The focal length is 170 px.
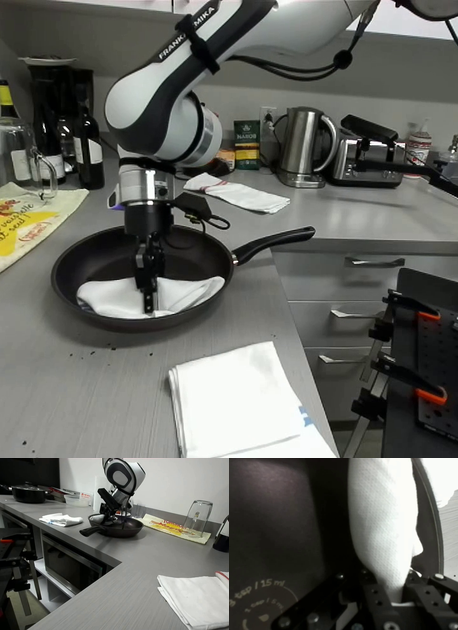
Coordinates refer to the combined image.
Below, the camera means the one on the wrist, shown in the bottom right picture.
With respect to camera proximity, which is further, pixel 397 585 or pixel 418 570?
pixel 418 570

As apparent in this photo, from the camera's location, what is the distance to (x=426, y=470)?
19.1 cm

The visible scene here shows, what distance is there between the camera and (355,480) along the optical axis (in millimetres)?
122

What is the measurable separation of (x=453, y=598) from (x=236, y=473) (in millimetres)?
161

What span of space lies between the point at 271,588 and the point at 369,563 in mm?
81

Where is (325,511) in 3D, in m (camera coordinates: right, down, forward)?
(-0.016, -0.028, 0.152)

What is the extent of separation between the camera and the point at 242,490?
0.118 m

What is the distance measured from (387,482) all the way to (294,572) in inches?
3.95

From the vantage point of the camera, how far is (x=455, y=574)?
303 millimetres

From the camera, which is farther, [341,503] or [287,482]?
[341,503]

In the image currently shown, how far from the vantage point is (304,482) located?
0.450ft

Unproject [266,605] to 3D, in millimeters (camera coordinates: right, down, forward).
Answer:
(-62, 49, 140)

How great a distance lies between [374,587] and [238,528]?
9.9cm

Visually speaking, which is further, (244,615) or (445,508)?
(445,508)

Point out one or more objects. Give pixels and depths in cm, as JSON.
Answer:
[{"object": "bare pan floor", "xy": [250, 529], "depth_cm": 12.5}, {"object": "cloth", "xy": [381, 517], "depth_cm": 11.7}]

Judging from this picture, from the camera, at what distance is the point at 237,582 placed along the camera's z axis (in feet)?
0.416

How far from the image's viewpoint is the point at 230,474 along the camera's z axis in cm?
11.3

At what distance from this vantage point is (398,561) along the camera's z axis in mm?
119
